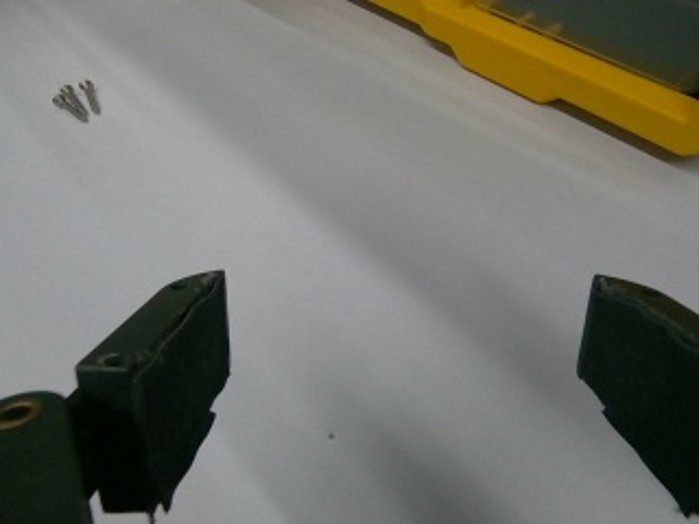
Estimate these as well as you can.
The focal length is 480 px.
What's the z-distance of point <291, 25> from the camera in millimeters?
292

how far apart point <566, 450> and point <291, 25>
(in millimeters)
272

How far is point <669, 145> from me, looking through this camera in millimeters?
198

How far away from the viewer does point <518, 51> sit in millimeters?
223

Which is closer to the camera if you compare point <263, 380> and point <566, 450>?
point <566, 450>

How far is point <545, 221> from where the picture was taken in millimeters?
195

At what distance from the camera does point <112, 247> appear in millimeters?
212

